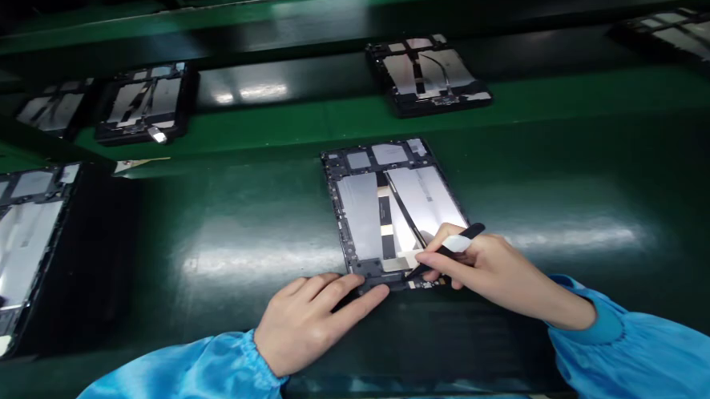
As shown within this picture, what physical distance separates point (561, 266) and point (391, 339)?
0.216 m

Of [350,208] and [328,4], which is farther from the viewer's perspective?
[328,4]

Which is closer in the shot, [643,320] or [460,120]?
[643,320]

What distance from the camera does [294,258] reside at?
0.332 m

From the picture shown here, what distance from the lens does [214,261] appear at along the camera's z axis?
329 millimetres

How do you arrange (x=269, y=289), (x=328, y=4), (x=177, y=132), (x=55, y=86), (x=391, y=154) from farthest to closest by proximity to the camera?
1. (x=328, y=4)
2. (x=55, y=86)
3. (x=177, y=132)
4. (x=391, y=154)
5. (x=269, y=289)

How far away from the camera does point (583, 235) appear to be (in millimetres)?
349

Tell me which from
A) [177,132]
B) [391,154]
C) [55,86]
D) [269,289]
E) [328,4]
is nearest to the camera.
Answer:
[269,289]

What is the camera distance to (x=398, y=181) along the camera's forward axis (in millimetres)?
343

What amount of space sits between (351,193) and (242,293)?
8.19 inches

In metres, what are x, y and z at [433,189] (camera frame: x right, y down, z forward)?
(0.099, -0.020, 0.340)

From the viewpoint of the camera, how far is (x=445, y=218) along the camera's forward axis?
325 mm

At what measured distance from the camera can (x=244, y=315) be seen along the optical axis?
12.17 inches

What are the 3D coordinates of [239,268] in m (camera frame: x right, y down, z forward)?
(-0.146, 0.113, 0.325)

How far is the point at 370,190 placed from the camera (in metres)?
0.338

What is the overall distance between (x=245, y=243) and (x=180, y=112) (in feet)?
1.125

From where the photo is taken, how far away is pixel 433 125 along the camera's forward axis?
0.410m

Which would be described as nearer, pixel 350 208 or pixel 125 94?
pixel 350 208

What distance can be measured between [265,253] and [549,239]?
1.142 feet

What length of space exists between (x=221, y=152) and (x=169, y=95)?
207 millimetres

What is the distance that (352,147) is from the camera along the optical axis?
0.365m

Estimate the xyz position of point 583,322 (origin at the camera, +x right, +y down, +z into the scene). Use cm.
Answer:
(17.4, 12.3, 23.8)

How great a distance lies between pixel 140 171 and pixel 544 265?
583mm
